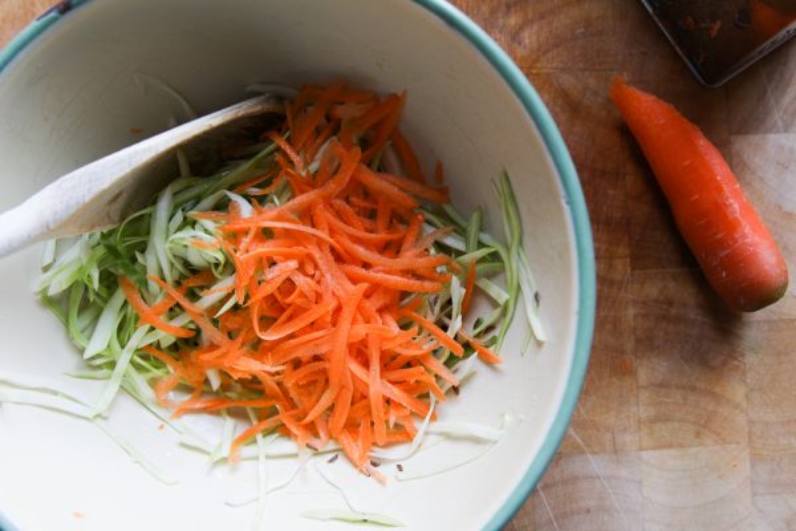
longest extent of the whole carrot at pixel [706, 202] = 115 mm
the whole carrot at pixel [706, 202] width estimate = 31 mm
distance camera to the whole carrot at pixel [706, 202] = 534 mm
